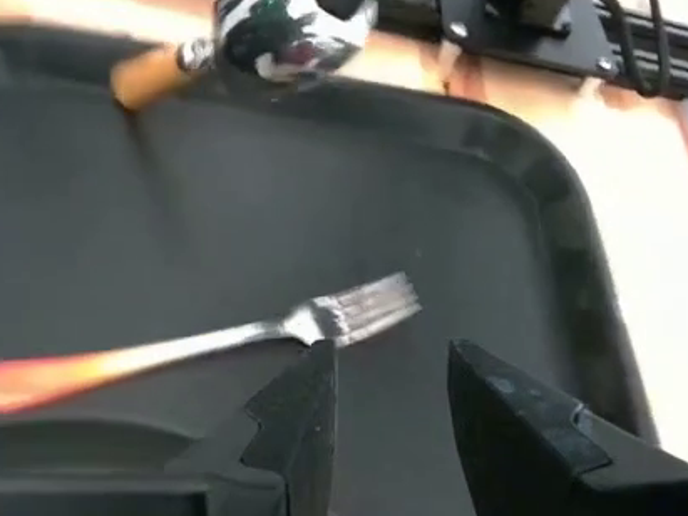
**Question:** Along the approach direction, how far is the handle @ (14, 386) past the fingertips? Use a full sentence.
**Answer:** Looking down the gripper's axis, the fingertips are behind the handle @ (14, 386) by 7.9 cm.

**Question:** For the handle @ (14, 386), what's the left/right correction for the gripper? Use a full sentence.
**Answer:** Seen from the wrist camera, the handle @ (14, 386) is offset from the fingertips by 13.8 cm to the left.

